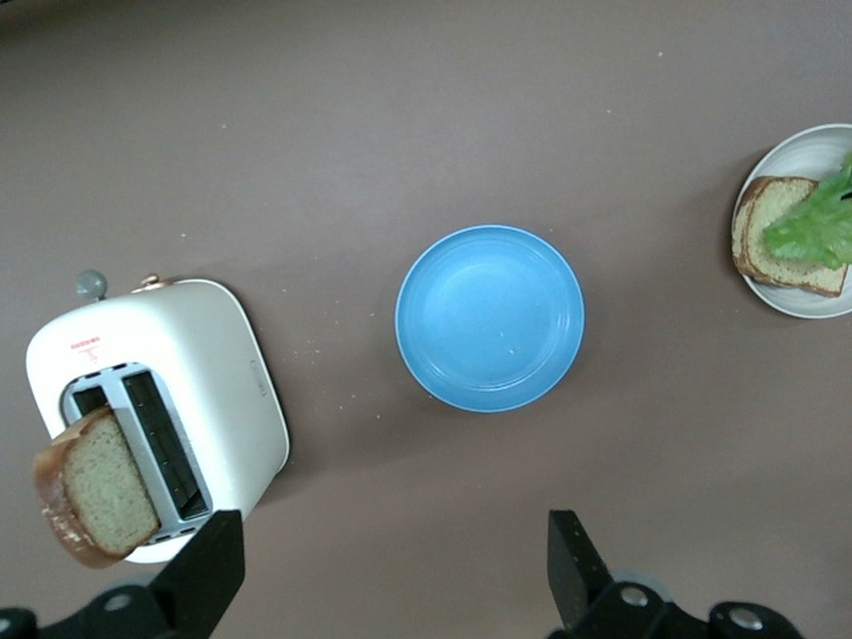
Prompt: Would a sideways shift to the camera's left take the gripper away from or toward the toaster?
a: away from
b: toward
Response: b

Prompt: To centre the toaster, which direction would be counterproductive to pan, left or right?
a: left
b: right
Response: b

